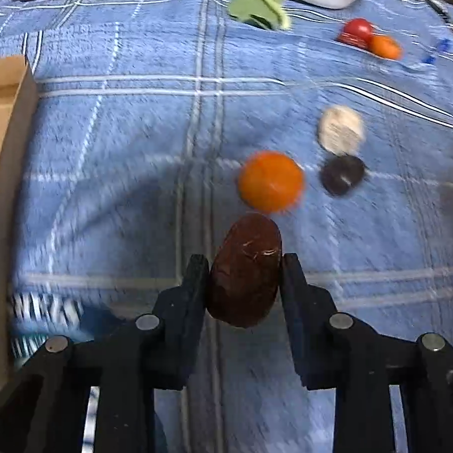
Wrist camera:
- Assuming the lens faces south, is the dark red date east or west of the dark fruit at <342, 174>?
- east
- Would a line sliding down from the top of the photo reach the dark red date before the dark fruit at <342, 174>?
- no
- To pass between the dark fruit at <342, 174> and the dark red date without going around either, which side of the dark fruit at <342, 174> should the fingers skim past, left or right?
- left
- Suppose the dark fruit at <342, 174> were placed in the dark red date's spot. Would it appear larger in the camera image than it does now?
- yes
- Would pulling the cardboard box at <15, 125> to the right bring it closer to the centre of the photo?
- yes
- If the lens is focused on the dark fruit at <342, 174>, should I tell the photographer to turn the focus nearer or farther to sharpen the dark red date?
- nearer
